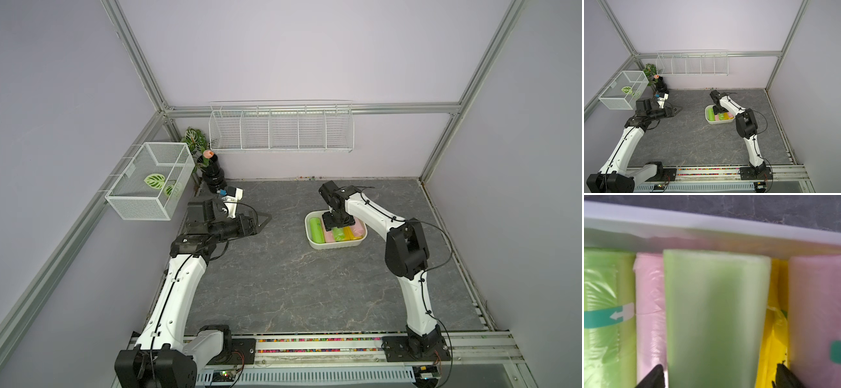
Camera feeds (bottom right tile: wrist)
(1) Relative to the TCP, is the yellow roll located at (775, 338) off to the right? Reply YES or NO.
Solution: YES.
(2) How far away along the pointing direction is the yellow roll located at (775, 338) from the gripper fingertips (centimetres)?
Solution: 1.3 centimetres.
